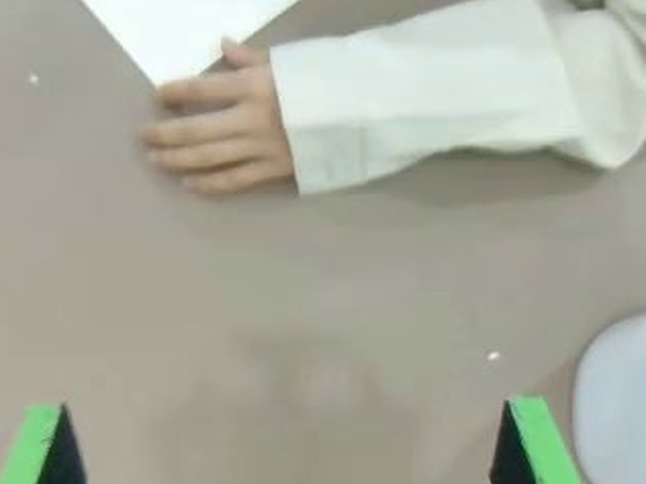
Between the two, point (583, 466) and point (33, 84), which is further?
point (33, 84)

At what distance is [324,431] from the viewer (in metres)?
0.46

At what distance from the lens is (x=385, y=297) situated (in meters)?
0.48

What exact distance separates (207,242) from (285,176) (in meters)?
0.07

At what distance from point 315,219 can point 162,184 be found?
10.6cm

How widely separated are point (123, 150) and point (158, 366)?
14.8cm

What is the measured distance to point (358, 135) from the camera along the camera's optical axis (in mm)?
453

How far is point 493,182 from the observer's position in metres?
0.50

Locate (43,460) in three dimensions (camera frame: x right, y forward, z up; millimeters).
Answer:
(-47, 116, -37)

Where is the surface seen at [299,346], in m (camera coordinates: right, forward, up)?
(-0.015, 0.474, -0.067)

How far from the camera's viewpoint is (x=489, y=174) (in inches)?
19.80

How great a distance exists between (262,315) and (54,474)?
356mm

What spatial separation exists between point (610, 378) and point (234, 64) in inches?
12.69

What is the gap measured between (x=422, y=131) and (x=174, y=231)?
17.3 centimetres

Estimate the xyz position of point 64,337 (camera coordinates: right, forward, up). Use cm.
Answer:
(-17.1, 46.8, -6.3)

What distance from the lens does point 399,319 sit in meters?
0.48

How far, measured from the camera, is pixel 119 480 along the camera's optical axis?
0.45 m

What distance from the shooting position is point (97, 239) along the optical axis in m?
0.48

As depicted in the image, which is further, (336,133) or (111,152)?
(111,152)

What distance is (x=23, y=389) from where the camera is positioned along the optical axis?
1.506ft

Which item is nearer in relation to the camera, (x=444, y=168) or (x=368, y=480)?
(x=368, y=480)
